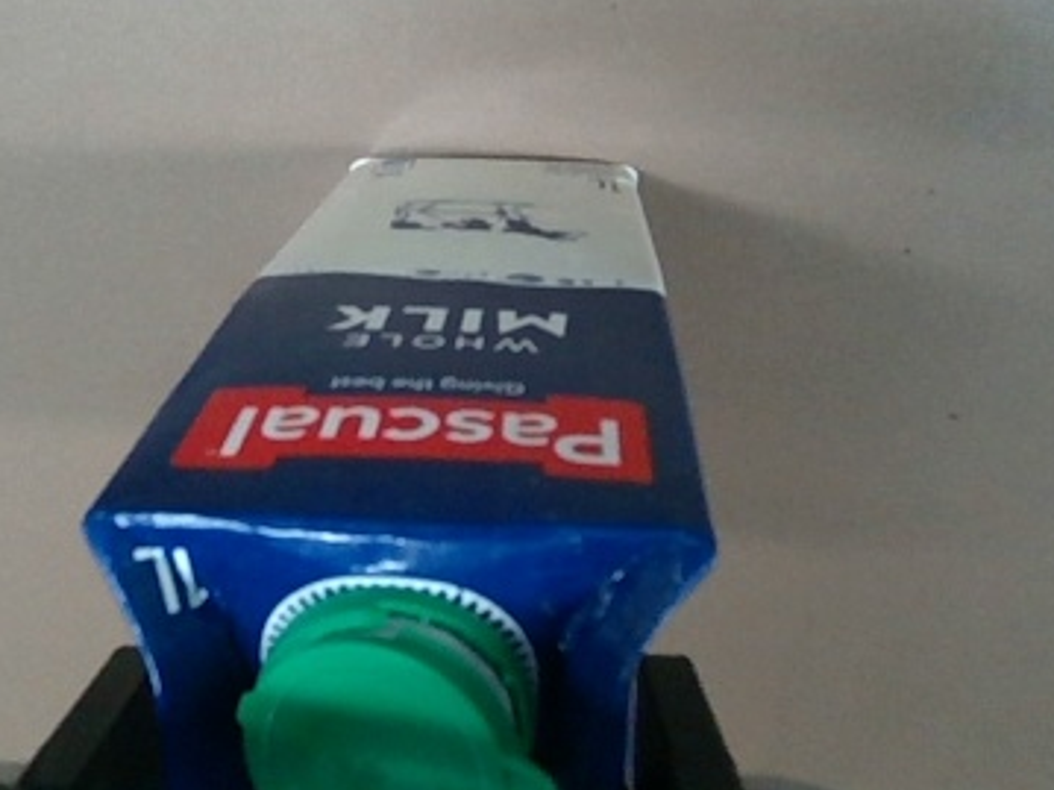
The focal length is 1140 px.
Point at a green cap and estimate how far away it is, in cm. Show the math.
Pixel: (389, 712)
Edges: (239, 709), (533, 764)
Apparent span = √((533 − 239)² + (764 − 709)²) = 299 px
Actual span ≈ 3.2 cm
Distance = focal length × actual span / apparent span = 1140 × 3.2 / 299 = 12.2 cm
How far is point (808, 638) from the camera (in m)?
0.345
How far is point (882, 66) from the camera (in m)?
0.288
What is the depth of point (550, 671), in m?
0.126
